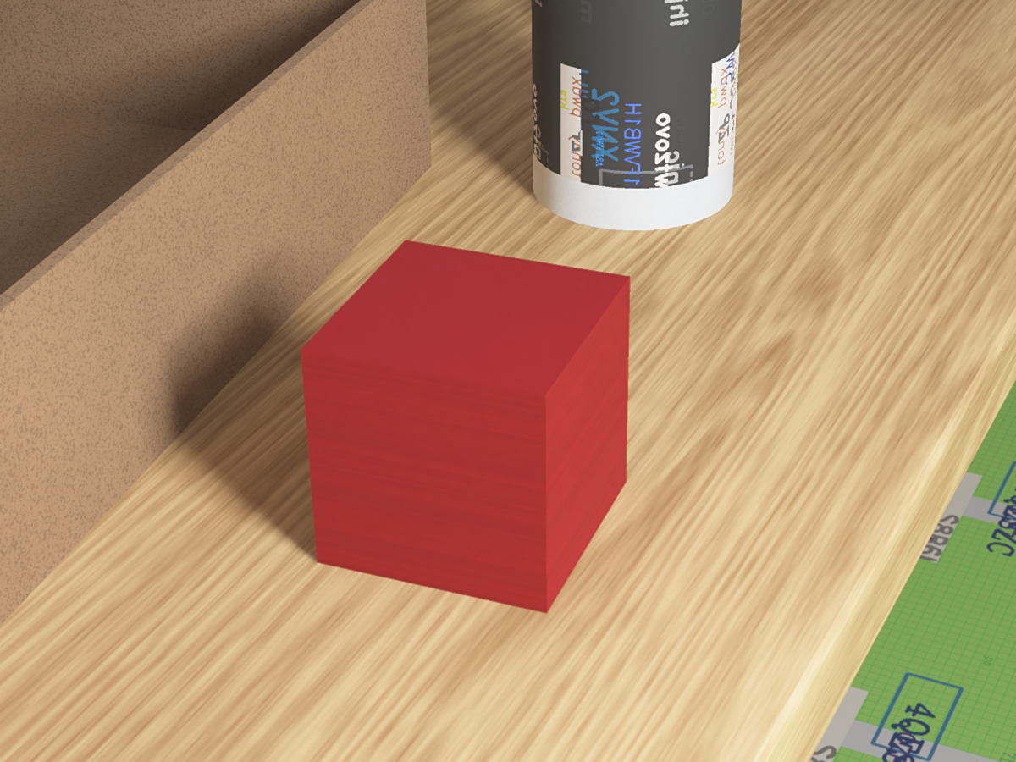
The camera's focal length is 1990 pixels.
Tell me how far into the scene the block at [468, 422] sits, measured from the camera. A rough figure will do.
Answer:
That's 46 cm.
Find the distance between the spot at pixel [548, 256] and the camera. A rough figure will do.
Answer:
64 cm.
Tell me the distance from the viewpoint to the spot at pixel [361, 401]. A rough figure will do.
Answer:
Its depth is about 46 cm.
